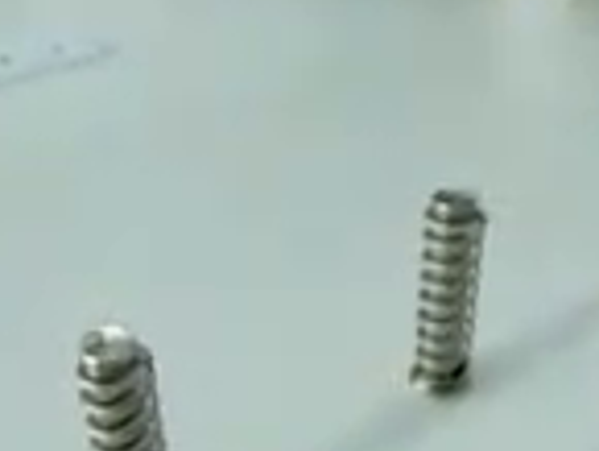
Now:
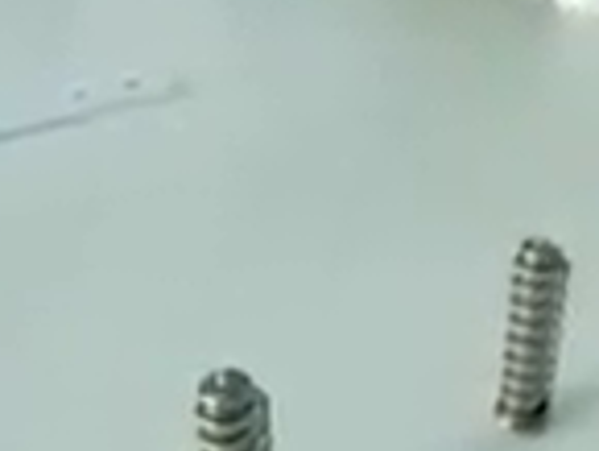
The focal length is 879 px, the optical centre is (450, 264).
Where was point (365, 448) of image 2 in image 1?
[280, 414]
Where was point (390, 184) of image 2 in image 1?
[319, 145]
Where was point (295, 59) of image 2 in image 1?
[230, 23]
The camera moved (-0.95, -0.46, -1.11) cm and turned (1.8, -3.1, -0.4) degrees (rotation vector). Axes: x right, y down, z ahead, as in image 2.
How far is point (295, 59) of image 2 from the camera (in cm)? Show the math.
Same point in image 1: (230, 23)
Lens distortion: too large to triangulate
Depth ≈ 58.0 cm
